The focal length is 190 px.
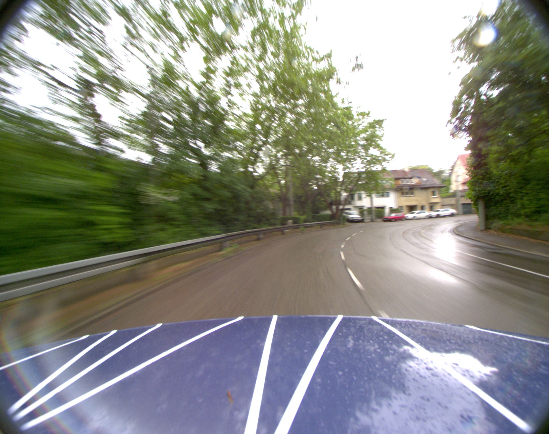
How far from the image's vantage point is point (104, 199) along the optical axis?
18.8 feet

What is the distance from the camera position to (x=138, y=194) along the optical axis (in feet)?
21.7

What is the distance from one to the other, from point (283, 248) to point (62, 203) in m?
8.19

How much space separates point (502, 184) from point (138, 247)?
19015mm

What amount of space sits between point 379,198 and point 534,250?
3226cm

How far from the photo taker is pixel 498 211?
12028 millimetres

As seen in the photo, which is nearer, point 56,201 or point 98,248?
point 56,201

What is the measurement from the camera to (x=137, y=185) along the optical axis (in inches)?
255

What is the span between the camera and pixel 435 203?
37.4m

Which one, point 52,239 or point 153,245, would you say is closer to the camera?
point 52,239

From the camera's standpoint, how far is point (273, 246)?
11.1m

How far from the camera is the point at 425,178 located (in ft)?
129

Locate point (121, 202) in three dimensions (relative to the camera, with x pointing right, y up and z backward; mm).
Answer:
(-5063, 533, -6328)

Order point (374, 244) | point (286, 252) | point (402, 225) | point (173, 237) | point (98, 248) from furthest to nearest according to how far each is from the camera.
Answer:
point (402, 225)
point (374, 244)
point (286, 252)
point (173, 237)
point (98, 248)

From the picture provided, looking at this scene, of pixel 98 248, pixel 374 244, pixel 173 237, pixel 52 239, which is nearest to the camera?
pixel 52 239

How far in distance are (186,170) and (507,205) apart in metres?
17.9

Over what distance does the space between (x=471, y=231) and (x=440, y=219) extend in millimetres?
23267

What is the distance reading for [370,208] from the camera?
3821 centimetres

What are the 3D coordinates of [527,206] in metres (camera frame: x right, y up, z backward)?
(12.78, 0.64, -9.80)

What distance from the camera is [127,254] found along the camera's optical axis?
6.62 m

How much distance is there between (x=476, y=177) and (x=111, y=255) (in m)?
20.3

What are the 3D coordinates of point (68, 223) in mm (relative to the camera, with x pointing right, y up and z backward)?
(-5159, -96, -4810)
